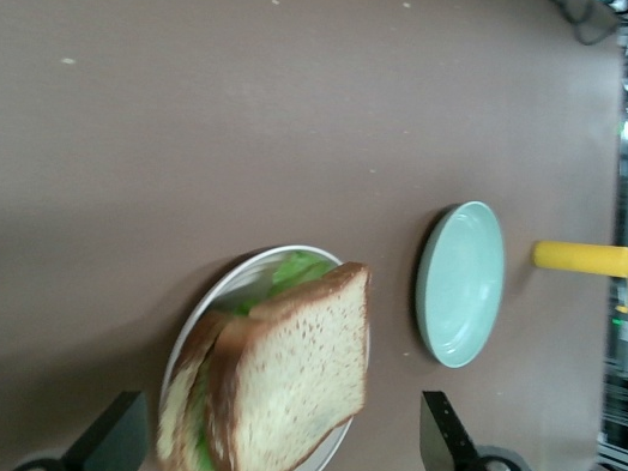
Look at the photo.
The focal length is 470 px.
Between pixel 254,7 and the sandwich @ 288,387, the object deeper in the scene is pixel 254,7.
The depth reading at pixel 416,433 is 56 cm.
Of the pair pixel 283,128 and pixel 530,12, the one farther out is pixel 530,12.
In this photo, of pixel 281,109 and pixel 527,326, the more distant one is pixel 527,326.
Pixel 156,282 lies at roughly 29 cm from the camera.
